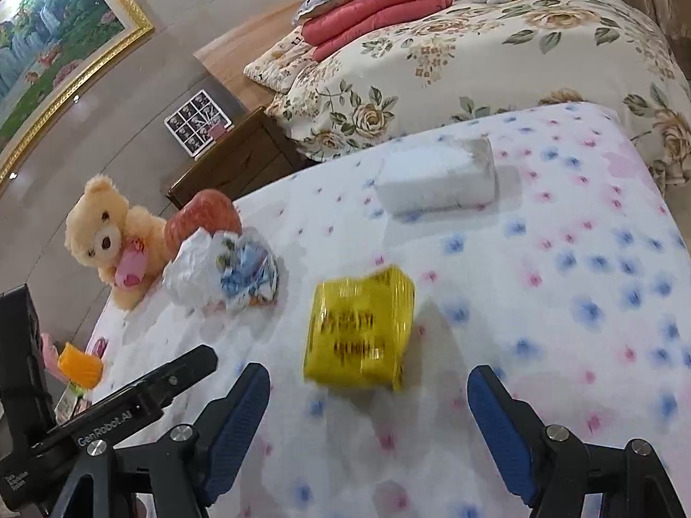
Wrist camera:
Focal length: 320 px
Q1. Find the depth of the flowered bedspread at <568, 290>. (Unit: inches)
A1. Approximately 5 in

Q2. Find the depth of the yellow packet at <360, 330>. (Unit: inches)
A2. Approximately 5 in

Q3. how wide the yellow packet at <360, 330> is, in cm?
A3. Approximately 4 cm

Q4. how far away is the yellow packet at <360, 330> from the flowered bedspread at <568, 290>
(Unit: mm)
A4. Approximately 101 mm

